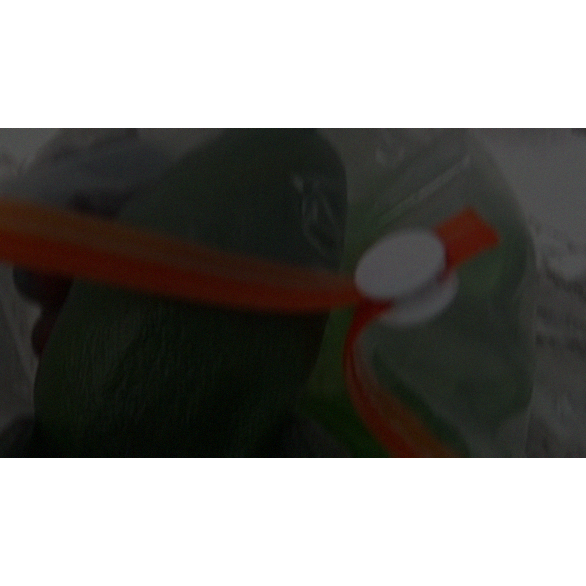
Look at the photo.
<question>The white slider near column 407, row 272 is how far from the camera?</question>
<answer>0.12 m</answer>
